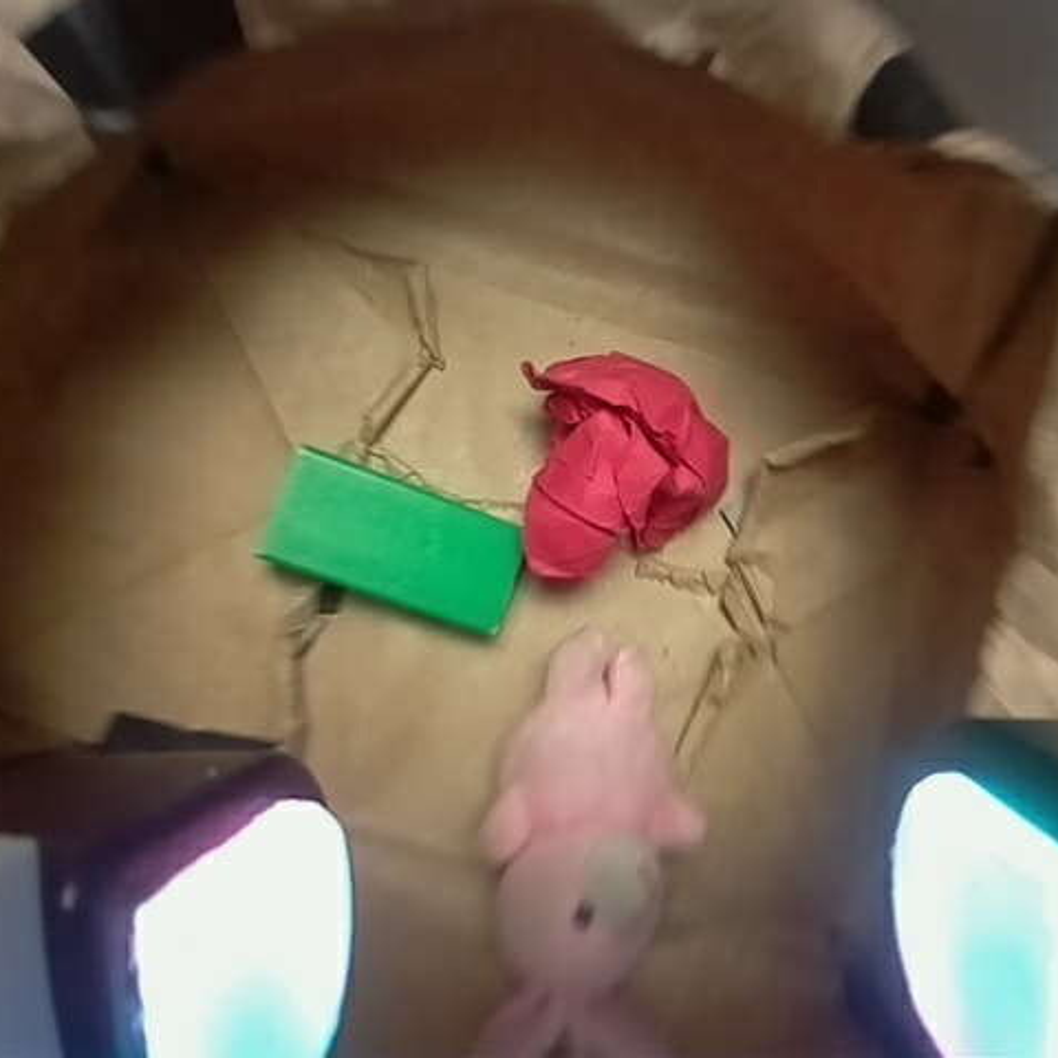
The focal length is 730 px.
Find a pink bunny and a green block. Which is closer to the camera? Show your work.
Pink bunny: at (578, 827), depth ≈ 16.6 cm
Green block: at (393, 541), depth ≈ 18.8 cm
Compare the depths: 16.6 < 18.8
Closer to the camera: pink bunny
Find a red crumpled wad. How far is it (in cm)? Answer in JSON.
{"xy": [624, 461], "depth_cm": 17.8}
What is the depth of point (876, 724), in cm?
19.5
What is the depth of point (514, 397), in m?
0.212
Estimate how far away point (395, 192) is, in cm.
21.5
